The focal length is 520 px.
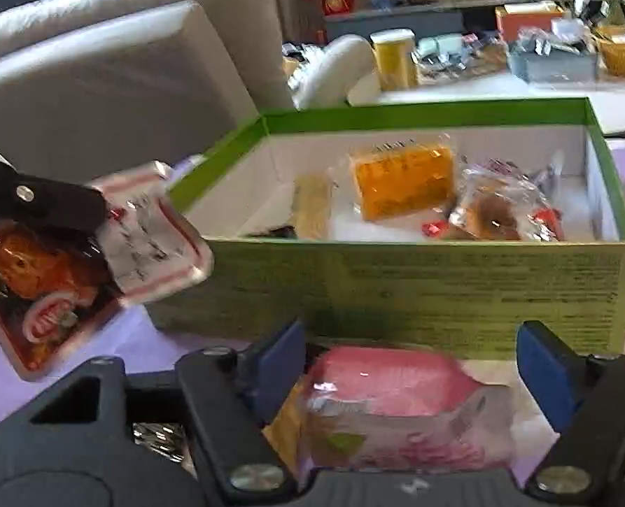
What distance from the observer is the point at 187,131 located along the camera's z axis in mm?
740

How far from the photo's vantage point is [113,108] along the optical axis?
71.4 centimetres

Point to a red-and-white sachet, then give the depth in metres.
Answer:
[77,256], 0.199 metres

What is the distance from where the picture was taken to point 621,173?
0.357 meters

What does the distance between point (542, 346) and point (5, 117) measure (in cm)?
92.0

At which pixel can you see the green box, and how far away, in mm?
(406, 282), 230 mm

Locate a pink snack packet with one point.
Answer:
[406,403]

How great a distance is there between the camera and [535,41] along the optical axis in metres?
0.897

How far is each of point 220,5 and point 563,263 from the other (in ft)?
2.073

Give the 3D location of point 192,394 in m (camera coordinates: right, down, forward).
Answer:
(-0.020, 0.023, 0.082)

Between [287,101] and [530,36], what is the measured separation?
50.5 centimetres

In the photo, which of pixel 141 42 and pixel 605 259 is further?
pixel 141 42

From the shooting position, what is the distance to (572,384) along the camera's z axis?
0.281 feet

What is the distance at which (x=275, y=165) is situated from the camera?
46.4 centimetres

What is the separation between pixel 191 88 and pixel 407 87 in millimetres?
511

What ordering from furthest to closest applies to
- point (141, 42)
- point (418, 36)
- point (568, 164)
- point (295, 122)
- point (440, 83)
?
point (418, 36) > point (440, 83) > point (141, 42) > point (295, 122) > point (568, 164)

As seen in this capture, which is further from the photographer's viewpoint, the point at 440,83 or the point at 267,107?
the point at 440,83

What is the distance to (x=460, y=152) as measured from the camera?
1.291 feet

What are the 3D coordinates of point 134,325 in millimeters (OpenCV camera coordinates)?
(-120, 49, 332)

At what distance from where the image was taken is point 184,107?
694 millimetres
